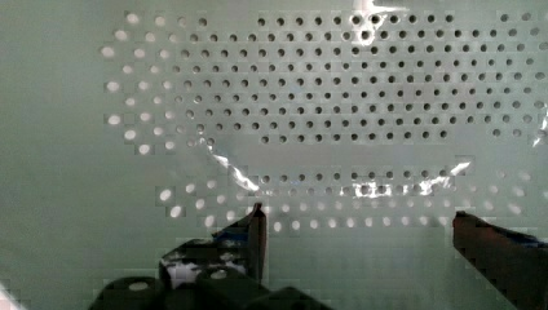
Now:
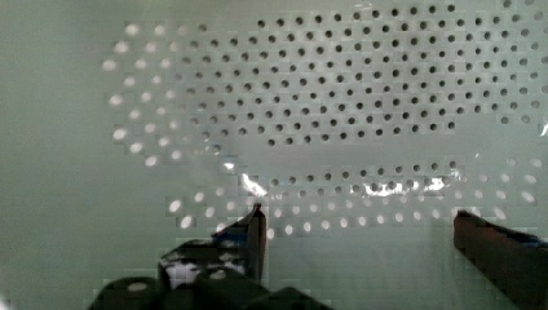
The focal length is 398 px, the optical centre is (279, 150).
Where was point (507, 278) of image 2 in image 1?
on the gripper
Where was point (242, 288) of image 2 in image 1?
on the gripper
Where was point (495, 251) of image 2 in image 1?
on the gripper
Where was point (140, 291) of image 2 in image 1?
on the gripper
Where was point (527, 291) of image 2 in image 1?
on the gripper
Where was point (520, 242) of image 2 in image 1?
on the gripper
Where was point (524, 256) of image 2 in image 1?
on the gripper
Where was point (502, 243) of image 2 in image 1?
on the gripper
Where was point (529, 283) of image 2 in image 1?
on the gripper
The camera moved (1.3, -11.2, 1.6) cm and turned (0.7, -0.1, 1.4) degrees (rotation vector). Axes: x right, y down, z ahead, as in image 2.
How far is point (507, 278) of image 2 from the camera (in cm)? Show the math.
Match in image 1: it moves with the camera, so can't triangulate
Depth: about 13.3 cm
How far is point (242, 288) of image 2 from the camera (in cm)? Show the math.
Match in image 1: it moves with the camera, so can't triangulate
Depth: about 9.7 cm
